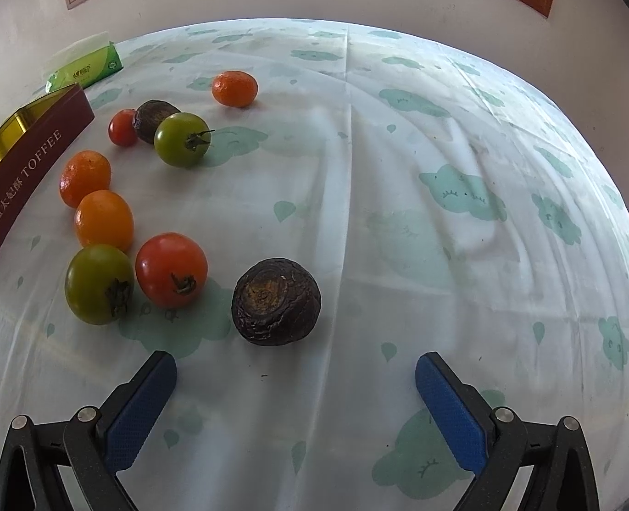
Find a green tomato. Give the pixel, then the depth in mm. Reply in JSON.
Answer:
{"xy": [98, 284], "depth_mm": 92}

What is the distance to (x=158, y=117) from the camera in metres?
0.17

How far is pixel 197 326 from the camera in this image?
0.12 m

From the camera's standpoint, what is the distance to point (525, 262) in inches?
5.76

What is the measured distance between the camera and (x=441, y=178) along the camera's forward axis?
0.569 ft

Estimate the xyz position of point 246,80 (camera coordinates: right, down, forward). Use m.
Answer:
(-0.052, -0.142, 0.192)

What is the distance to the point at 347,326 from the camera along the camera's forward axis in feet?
0.39

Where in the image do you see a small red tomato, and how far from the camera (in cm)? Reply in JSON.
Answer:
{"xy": [122, 127], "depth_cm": 16.6}

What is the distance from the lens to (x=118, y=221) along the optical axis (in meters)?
0.12

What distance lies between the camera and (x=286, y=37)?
1.122 ft

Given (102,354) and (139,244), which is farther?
(139,244)

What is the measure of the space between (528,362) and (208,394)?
160 mm

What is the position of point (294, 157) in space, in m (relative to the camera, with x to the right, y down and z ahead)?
(-0.012, -0.063, 0.175)

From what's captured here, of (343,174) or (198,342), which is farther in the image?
(343,174)

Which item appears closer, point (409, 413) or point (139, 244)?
point (409, 413)

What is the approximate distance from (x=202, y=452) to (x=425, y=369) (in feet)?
0.32

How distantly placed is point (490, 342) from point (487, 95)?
354 mm

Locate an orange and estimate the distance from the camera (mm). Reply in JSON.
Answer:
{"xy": [234, 89], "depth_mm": 191}

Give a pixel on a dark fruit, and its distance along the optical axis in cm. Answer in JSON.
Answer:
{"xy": [152, 119], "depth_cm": 16.4}

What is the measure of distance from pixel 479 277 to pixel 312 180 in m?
0.11

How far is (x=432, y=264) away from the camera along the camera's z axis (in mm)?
138
